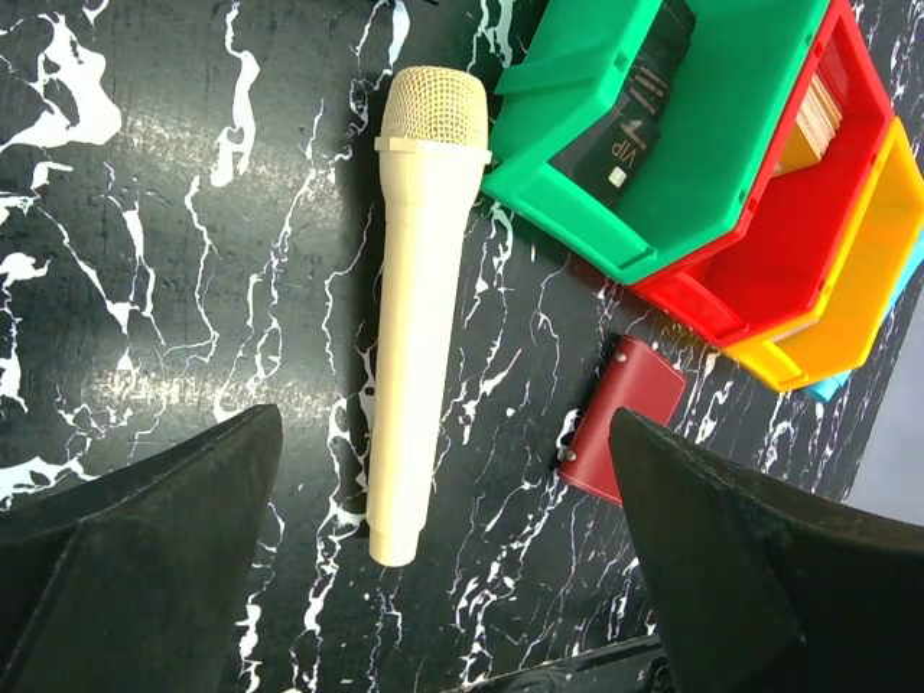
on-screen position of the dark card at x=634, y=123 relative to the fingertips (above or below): above
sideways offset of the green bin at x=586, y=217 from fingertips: right: 0.07 metres
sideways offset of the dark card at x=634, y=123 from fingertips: right: 0.10 metres
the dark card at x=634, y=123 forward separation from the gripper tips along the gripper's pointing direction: 0.22 metres
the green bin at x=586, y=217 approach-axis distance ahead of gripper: 0.15 metres
